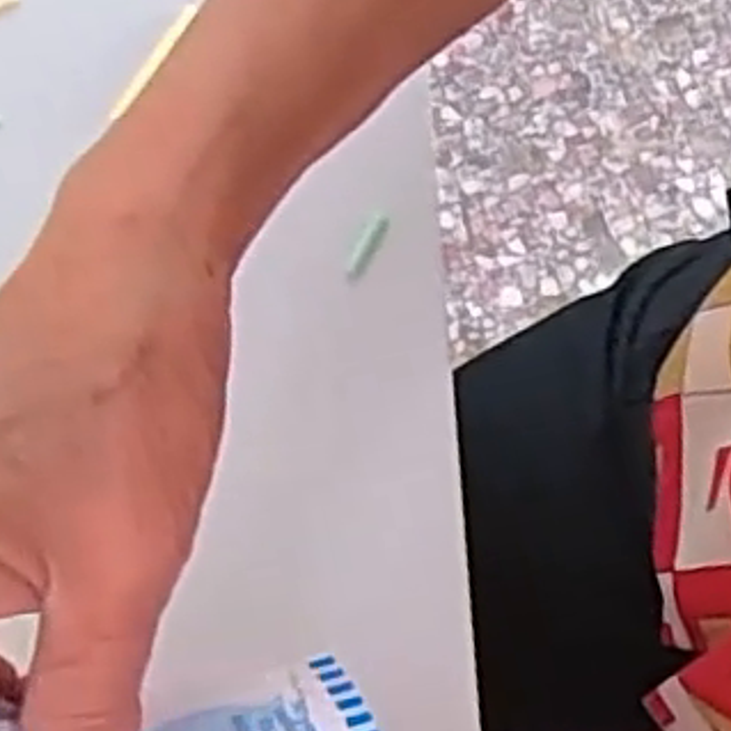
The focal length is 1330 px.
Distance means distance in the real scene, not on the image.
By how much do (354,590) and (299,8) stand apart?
0.19 meters

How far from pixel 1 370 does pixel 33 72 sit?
0.828 ft

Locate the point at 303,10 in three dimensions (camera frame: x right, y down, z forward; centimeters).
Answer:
(-1.3, -7.6, 28.3)

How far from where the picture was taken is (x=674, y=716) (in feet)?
1.48

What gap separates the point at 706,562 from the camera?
44.2 centimetres

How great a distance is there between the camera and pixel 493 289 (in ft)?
3.88

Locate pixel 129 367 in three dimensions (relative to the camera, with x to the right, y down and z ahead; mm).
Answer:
(-42, 0, 239)

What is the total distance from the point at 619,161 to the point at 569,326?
670 millimetres

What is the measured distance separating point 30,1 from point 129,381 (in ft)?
0.92

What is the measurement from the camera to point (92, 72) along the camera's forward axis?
0.47 meters

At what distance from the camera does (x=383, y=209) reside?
0.43 metres

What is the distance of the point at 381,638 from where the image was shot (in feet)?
1.29

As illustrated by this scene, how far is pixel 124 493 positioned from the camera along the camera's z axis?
0.778 feet

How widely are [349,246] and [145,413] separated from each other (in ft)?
0.64

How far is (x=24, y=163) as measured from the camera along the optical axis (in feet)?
1.50

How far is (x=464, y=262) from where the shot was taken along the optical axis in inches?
46.79

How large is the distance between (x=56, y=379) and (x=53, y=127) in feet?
0.81

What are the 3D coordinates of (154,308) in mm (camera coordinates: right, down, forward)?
(-39, -11, 246)
